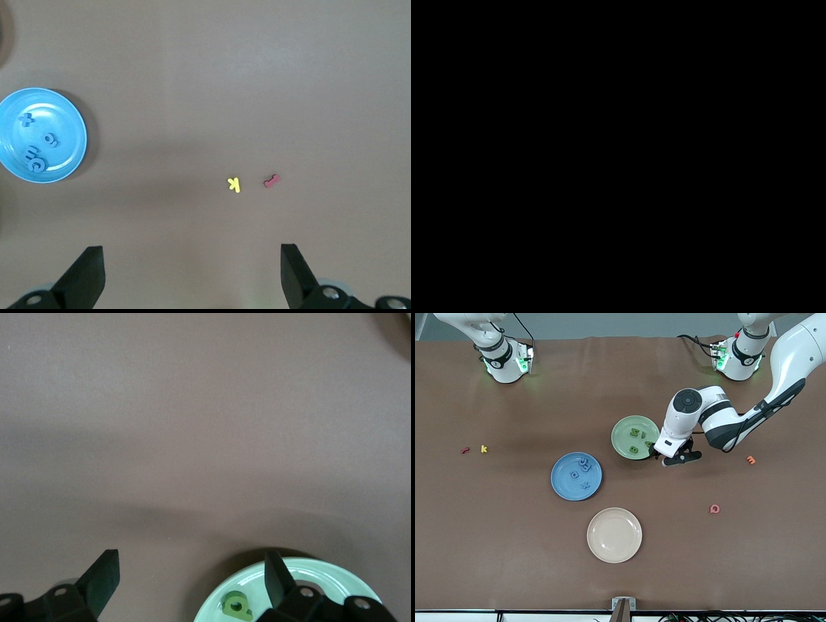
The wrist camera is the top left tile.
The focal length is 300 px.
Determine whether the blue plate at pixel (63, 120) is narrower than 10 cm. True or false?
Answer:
False
